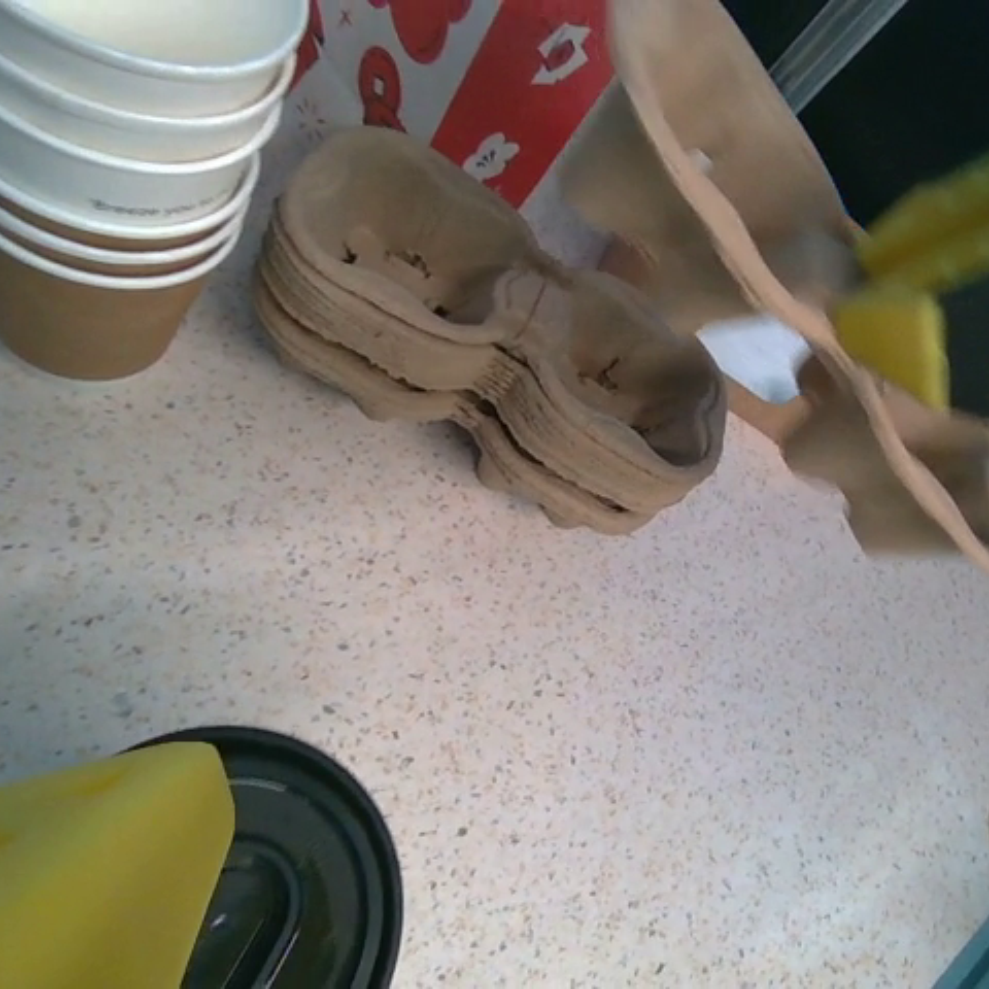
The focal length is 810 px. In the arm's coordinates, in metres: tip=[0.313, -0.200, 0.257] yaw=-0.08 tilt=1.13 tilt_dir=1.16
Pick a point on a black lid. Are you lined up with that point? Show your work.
Black lid: at (305, 897)
Spot straight below the gripper: (303, 878)
Error right in the image ≈ 0.002 m
Error up in the image ≈ -0.004 m
Image right, in the arm's axes = (cos(yaw), sin(yaw)) = (cos(-0.08), sin(-0.08)) = (0.997, -0.080)
Image up, in the arm's axes = (-sin(yaw), cos(yaw)) = (0.080, 0.997)
Move = error right × image right + error up × image up = 0.002 × (0.997, -0.080) + (-0.004) × (0.080, 0.997) = (0.002, -0.004) m
New position = tip + move = (0.313, -0.200) + (0.002, -0.004) = (0.315, -0.204) m
Length of the move = √(0.002² + (-0.004)²) = 0.004 m
Lined up (within 0.02 m)? 0.004 < 0.02, so yes
